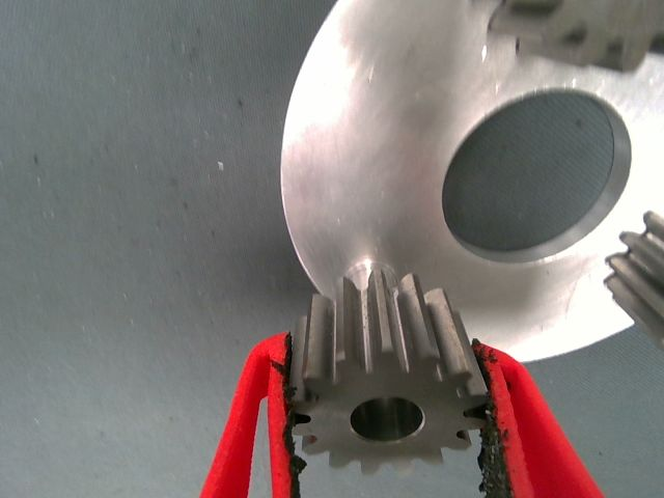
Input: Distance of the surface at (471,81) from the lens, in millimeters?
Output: 99 mm
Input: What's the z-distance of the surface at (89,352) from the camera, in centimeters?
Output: 14.8 cm
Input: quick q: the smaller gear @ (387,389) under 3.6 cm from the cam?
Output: no
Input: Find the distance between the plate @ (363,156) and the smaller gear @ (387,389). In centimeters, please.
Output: 6.0 cm
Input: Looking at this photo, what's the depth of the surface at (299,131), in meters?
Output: 0.105 m
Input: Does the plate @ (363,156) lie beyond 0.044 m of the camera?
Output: yes
